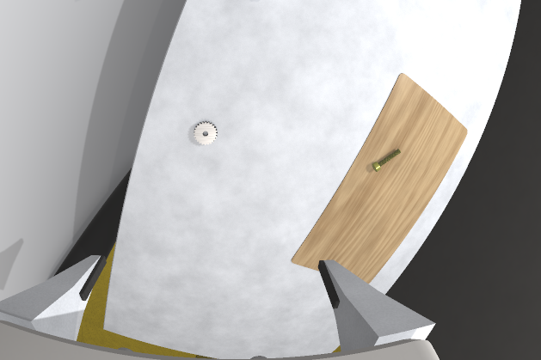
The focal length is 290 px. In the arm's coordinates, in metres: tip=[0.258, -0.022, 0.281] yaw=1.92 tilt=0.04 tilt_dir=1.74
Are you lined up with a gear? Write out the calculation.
Gear: pixel (205, 128)
Going straight down, the gripper lands at: (217, 125)
Error right in the picture ≈ -0.016 m
Error up in the picture ≈ -0.002 m
Picture right, in the arm's axes = (cos(yaw), sin(yaw)) = (cos(1.92), sin(1.92)) = (-0.342, 0.940)
Picture up, in the arm's axes = (-sin(yaw), cos(yaw)) = (-0.940, -0.342)
Move = error right × picture right + error up × picture up = -0.016 × (-0.342, 0.940) + (-0.002) × (-0.940, -0.342) = (0.007, -0.014) m
Goal = tip + move = (0.258, -0.022) + (0.007, -0.014) = (0.265, -0.036) m
Distance to move = √(0.007² + (-0.014)²) = 0.016 m
Lined up (within 0.02 m)? 0.016 < 0.02, so yes
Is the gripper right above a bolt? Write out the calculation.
Bolt: pixel (378, 164)
Going straight down, the gripper lands at: (217, 125)
Error right in the picture ≈ 0.250 m
Error up in the picture ≈ -0.053 m
Picture right, in the arm's axes = (cos(yaw), sin(yaw)) = (cos(1.92), sin(1.92)) = (-0.342, 0.940)
Picture up, in the arm's axes = (-sin(yaw), cos(yaw)) = (-0.940, -0.342)
Move = error right × picture right + error up × picture up = 0.250 × (-0.342, 0.940) + (-0.053) × (-0.940, -0.342) = (-0.036, 0.253) m
Goal = tip + move = (0.258, -0.022) + (-0.036, 0.253) = (0.222, 0.231) m
Distance to move = √((-0.036)² + 0.253²) = 0.256 m
Lined up (within 0.02 m)? 0.256 ≥ 0.02, so no
